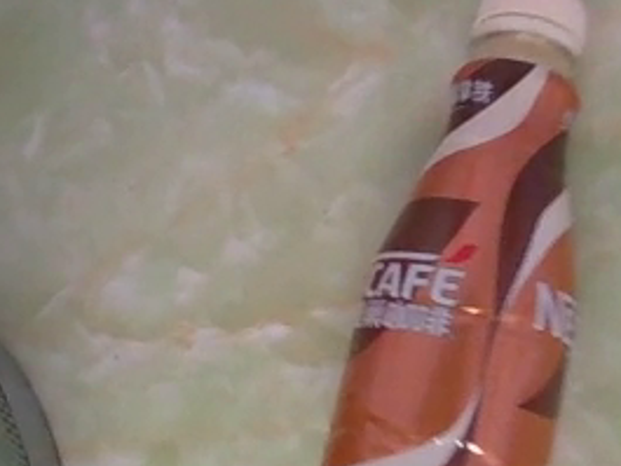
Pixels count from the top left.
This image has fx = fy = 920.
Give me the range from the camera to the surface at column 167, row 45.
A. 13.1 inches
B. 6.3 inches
A
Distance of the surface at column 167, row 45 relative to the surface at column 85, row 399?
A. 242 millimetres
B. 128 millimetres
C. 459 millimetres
B
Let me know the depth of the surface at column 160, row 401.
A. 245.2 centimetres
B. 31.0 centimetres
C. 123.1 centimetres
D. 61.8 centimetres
B
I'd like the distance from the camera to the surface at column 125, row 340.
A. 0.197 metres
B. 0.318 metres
B
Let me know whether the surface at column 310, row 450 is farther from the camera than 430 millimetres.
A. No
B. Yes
A
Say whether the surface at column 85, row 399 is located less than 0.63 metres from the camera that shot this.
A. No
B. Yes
B
